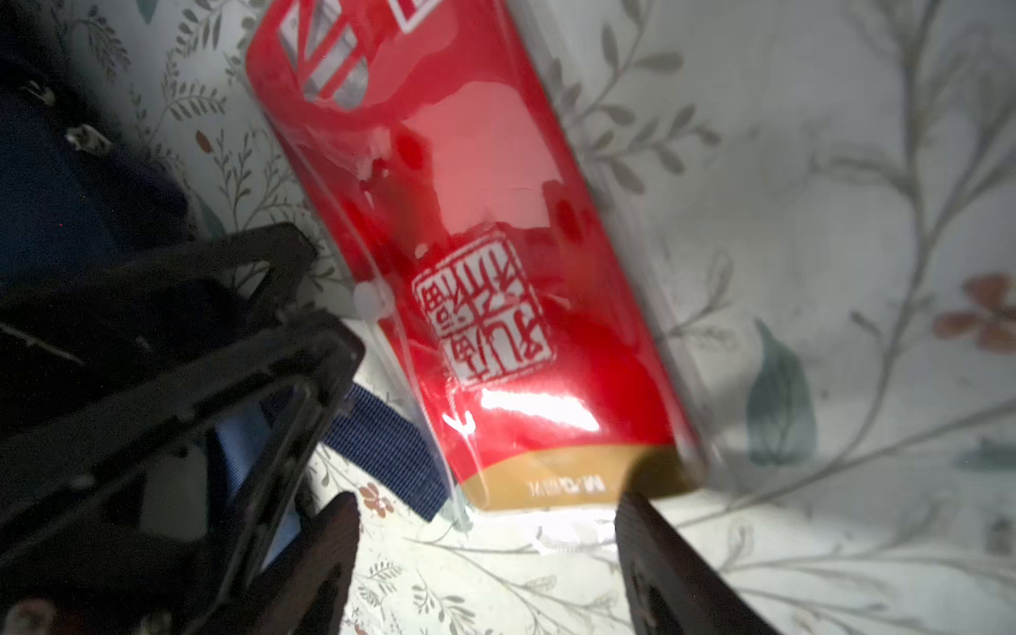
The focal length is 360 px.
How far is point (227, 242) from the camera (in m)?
0.115
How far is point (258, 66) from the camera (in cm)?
10.9
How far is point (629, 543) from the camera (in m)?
0.082
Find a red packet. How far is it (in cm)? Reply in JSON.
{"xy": [400, 93], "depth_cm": 9.1}
